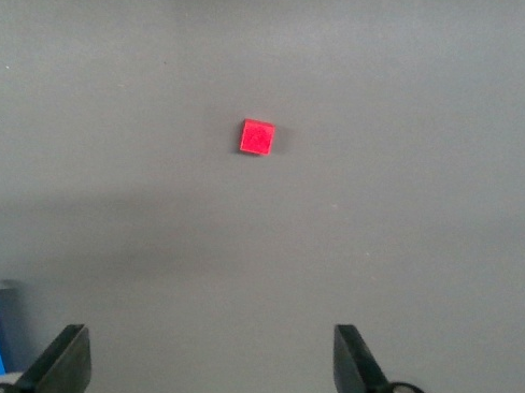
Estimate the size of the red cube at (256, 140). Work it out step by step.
True size ≈ 3.9 cm
Endpoints: (254, 152), (260, 122)
Size in the image = √((260 - 254)² + (152 - 122)²) = 31 px
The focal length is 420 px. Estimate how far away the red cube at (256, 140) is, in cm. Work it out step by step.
Depth = focal length · true size / size in the image = 420 · 3.9 / 31 = 52.8 cm
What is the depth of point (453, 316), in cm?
60.5
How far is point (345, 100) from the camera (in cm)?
52.4
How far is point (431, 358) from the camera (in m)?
0.624
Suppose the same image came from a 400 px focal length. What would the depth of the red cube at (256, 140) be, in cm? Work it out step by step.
Depth = focal length · true size / size in the image = 400 · 3.9 / 31 = 50.3 cm
